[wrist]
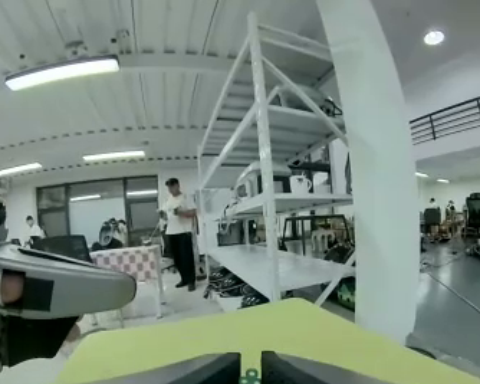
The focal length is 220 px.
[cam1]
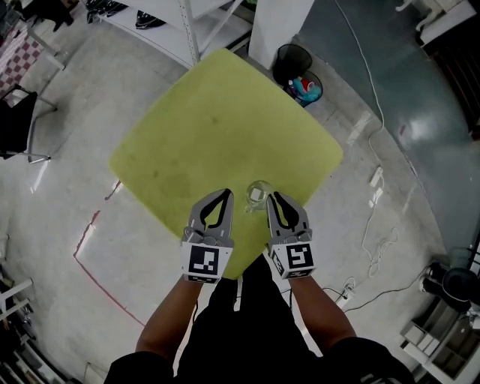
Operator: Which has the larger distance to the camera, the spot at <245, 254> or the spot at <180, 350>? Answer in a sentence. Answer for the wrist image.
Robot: The more distant is the spot at <245, 254>.
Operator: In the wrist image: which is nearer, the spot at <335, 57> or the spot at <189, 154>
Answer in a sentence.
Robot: It's the spot at <335, 57>.
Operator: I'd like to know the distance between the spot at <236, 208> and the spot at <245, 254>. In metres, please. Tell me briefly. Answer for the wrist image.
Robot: Somewhere around 0.91 m.
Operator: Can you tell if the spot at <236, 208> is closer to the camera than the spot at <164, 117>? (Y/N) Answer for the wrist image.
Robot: Y.
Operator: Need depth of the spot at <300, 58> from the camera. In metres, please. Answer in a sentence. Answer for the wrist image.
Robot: The depth is 1.18 m.
